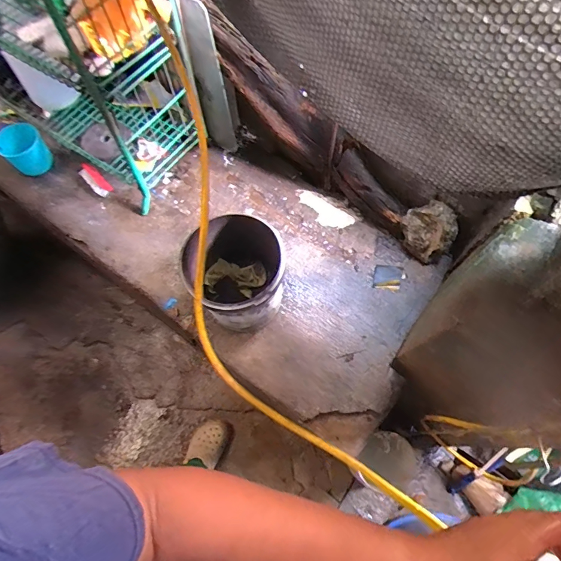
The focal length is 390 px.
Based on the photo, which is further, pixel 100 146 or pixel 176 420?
pixel 176 420

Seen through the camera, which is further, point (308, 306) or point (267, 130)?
point (267, 130)

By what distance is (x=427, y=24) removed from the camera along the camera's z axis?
440 millimetres

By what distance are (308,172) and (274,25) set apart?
0.504m

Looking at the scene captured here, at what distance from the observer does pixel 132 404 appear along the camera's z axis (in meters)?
1.532

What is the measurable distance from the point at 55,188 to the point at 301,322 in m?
0.929

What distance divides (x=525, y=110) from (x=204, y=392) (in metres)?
1.339

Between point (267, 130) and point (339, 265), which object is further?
point (267, 130)

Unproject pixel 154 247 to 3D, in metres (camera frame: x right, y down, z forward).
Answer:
(-0.369, -0.097, 1.149)

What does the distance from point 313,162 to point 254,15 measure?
1.413ft

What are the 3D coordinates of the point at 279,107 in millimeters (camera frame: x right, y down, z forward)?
(-2, -444, 1009)

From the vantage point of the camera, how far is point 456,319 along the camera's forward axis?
0.698m

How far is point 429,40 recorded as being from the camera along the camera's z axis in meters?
0.454

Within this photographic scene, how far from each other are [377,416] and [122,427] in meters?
1.049

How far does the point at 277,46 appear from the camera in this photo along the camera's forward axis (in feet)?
2.371

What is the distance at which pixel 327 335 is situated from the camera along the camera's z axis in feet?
3.335

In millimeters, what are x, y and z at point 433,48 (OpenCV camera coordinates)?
(178, -269, 457)

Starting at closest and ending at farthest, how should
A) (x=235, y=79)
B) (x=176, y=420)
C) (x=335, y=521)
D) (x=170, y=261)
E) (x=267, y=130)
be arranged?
(x=335, y=521), (x=235, y=79), (x=170, y=261), (x=267, y=130), (x=176, y=420)

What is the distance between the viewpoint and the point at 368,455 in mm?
1181

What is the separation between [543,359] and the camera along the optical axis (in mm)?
675

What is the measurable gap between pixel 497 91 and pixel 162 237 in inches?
36.26

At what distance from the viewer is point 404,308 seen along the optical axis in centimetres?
104.1

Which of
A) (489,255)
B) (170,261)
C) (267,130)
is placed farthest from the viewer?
(267,130)
